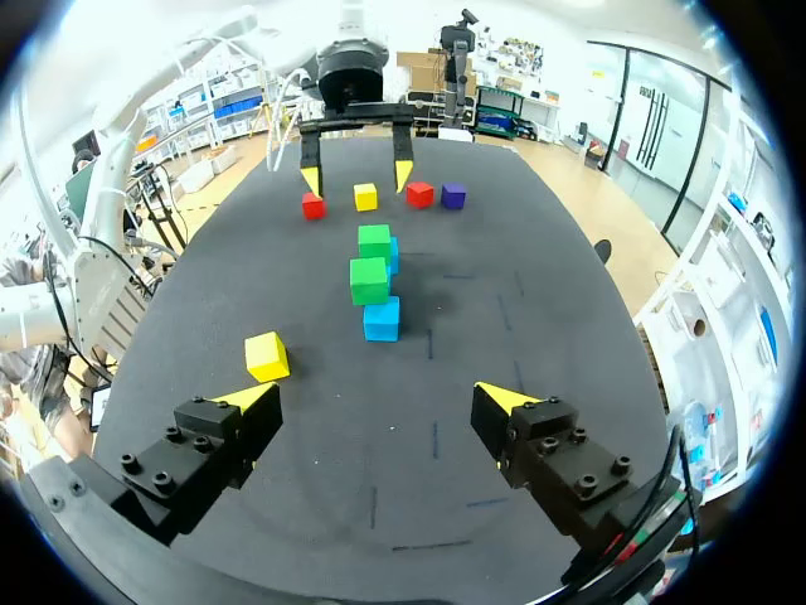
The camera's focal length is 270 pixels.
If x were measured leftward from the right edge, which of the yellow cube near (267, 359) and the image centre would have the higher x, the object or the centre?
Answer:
The object
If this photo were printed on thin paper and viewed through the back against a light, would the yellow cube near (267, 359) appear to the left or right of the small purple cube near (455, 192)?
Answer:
Right
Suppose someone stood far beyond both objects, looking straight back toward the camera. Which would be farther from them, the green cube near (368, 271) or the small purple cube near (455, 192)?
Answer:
The green cube
